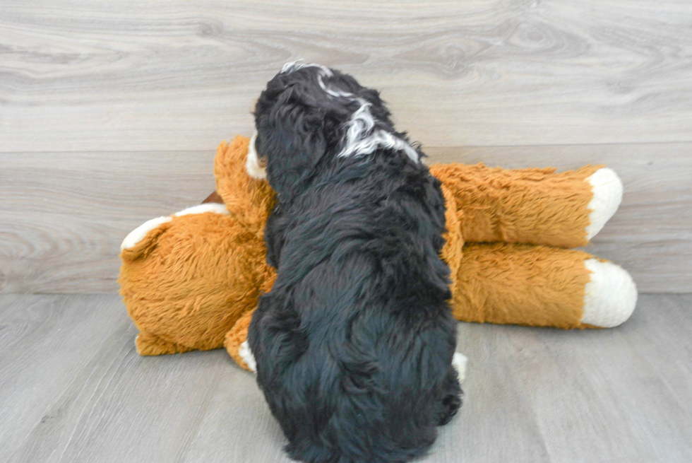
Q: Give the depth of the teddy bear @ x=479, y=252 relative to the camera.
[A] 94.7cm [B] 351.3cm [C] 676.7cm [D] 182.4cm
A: A
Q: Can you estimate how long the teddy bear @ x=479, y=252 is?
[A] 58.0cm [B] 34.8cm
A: A
